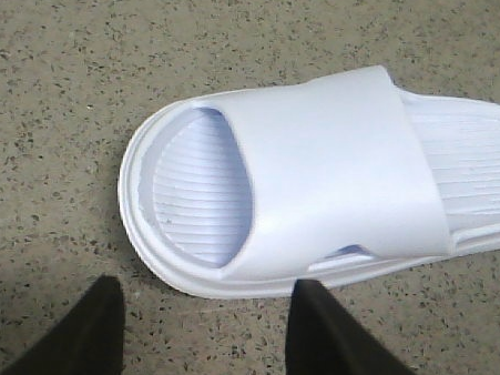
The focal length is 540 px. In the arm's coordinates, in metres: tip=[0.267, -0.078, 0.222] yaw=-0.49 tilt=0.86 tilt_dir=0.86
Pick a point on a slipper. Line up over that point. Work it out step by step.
Slipper: at (345, 178)
Going straight down, the gripper lands at: (126, 373)
Offset right in the image ≈ 0.075 m
Offset up in the image ≈ 0.073 m
Image right, in the arm's axes = (cos(yaw), sin(yaw)) = (cos(-0.49), sin(-0.49)) = (0.882, -0.471)
Image up, in the arm's axes = (-sin(yaw), cos(yaw)) = (0.471, 0.882)
Move = offset right × image right + offset up × image up = 0.075 × (0.882, -0.471) + 0.073 × (0.471, 0.882) = (0.101, 0.029) m
Target = tip + move = (0.267, -0.078) + (0.101, 0.029) = (0.368, -0.049) m
Distance to move = √(0.101² + 0.029²) = 0.105 m
Lined up already (within 0.02 m)? 0.105 ≥ 0.02, so no
